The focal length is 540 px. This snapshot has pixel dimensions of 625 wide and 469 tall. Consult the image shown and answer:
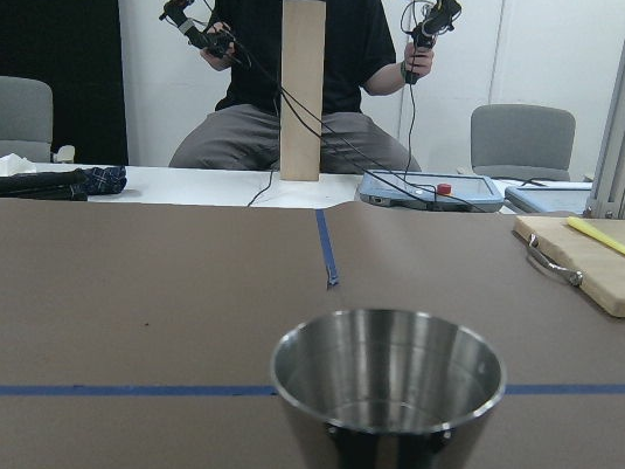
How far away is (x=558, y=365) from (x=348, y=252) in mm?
251

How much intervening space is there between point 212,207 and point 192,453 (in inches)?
17.76

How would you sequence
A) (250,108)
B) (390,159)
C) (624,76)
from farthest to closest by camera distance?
1. (250,108)
2. (390,159)
3. (624,76)

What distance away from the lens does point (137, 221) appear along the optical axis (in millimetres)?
636

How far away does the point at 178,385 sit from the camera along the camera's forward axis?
33.6 cm

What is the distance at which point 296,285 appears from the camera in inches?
18.96

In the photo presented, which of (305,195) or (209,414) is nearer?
(209,414)

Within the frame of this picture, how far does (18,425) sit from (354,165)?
1.28 metres

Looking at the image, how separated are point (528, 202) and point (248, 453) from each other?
965mm

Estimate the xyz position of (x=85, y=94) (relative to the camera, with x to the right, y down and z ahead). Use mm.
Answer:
(-934, -578, 2303)

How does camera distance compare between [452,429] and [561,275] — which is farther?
[561,275]

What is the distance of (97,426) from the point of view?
11.72 inches

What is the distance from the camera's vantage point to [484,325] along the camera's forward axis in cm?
42.3

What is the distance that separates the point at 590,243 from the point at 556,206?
549 mm

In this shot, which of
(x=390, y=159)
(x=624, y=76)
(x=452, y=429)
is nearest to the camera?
(x=452, y=429)

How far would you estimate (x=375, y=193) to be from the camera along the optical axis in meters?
1.12

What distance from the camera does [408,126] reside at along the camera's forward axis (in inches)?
102.23

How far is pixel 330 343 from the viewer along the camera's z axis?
23.1 cm

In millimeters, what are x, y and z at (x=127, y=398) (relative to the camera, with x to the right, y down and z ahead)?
(-109, 97, 323)

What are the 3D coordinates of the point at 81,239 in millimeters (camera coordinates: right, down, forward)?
(-240, 5, 575)

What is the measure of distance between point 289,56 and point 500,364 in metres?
1.13

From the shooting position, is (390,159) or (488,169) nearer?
(390,159)

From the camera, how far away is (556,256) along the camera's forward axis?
0.54m
